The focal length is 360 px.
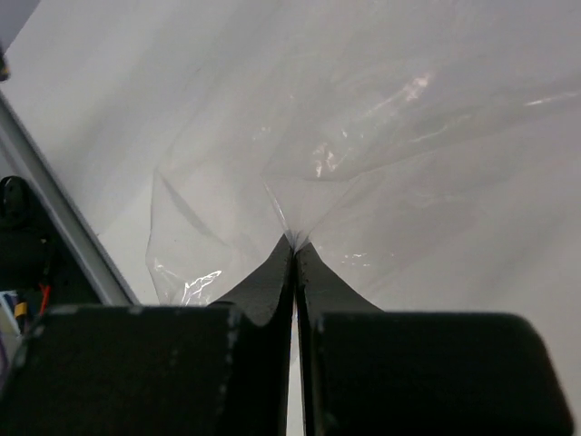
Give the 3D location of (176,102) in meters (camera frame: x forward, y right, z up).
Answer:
(0.345, -0.115, 0.115)

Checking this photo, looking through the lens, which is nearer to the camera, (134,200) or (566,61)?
(566,61)

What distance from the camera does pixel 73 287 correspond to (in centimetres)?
36.2

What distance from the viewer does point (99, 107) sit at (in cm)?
38.1

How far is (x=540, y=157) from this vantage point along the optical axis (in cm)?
23.7

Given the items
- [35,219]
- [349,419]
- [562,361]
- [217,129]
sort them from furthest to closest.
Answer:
1. [35,219]
2. [217,129]
3. [562,361]
4. [349,419]

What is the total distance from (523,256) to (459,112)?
0.110 m

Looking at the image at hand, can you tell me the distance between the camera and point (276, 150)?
1.032 ft

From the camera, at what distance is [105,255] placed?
0.363m

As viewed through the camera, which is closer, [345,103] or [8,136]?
[345,103]

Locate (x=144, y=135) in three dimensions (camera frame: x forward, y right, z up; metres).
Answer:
(0.356, -0.151, 0.085)

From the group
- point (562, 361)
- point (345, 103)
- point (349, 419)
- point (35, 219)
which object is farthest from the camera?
point (35, 219)

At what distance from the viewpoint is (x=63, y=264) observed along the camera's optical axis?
36.9cm

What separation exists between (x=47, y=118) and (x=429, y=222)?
43.2 centimetres

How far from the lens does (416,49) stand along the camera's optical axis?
27.1 centimetres

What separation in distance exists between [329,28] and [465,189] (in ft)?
0.565

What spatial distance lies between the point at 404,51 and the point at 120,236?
311 millimetres

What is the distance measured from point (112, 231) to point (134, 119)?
0.117 metres

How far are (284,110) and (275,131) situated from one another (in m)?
0.019

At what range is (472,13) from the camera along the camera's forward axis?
0.258 m

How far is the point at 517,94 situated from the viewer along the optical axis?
0.245 metres

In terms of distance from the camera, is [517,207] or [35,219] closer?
[517,207]

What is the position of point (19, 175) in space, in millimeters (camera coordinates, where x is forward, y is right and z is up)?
(412, -323, 52)
